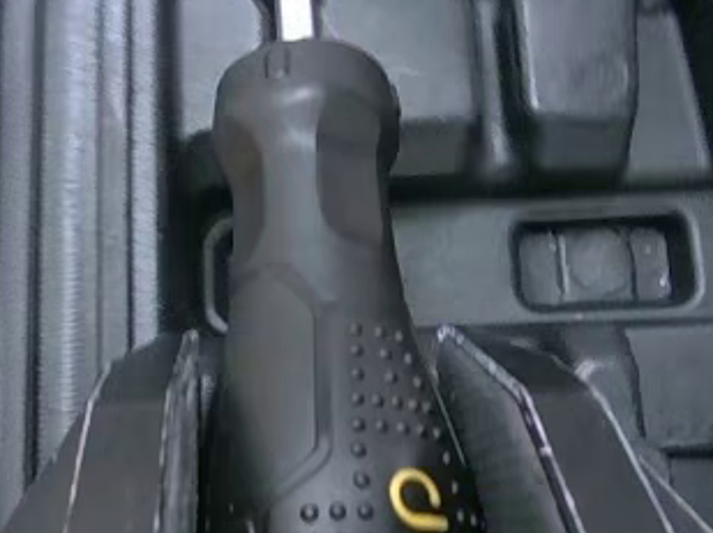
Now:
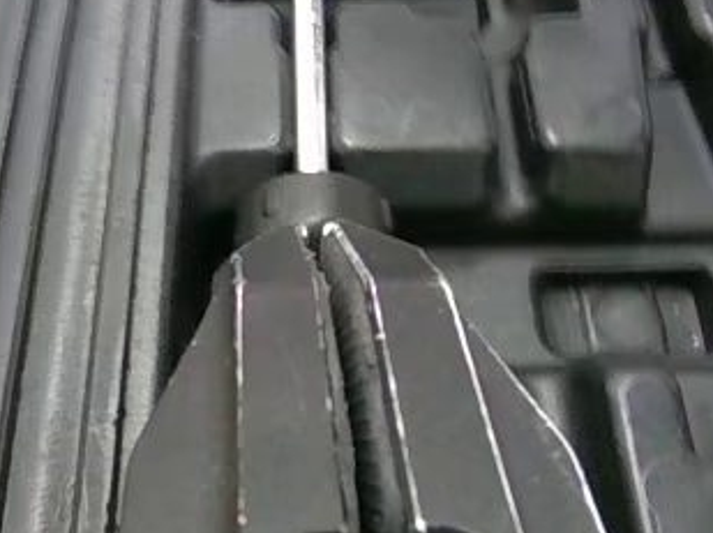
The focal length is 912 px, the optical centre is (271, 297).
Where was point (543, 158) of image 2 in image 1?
[526, 122]
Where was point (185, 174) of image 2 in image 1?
[171, 163]
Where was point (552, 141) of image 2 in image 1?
[536, 107]
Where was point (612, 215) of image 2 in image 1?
[591, 174]
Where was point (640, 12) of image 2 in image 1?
out of view
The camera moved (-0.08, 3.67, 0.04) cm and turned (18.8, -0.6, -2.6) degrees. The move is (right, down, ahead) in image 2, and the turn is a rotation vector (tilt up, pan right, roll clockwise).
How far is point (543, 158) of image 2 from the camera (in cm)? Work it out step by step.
Match in image 1: (526, 122)
Lens distortion: small
Corrected for the turn = (526, 122) rotated by (-18.8, 0.6, 2.6) degrees = (536, 436)
Shift in y = 436 - 158 = 278 px
Pixels from centre = 436 - 297 = 139 px
Depth = (focal length · move down - pixels from centre · move ahead) / shift = (912 · 3.67 - 139 · 0.04) / 278 = (3347.04 - 5.56) / 278 = 3341.48 / 278 = 12.0 cm
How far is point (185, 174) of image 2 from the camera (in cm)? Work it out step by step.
Match in image 1: (171, 163)
Lens distortion: small
Corrected for the turn = (171, 163) rotated by (-18.8, 0.6, 2.6) degrees = (180, 461)
Shift in y = 461 - 174 = 287 px
Pixels from centre = 461 - 297 = 164 px
Depth = (focal length · move down - pixels from centre · move ahead) / shift = (912 · 3.67 - 164 · 0.04) / 287 = (3347.04 - 6.56) / 287 = 3340.48 / 287 = 11.6 cm
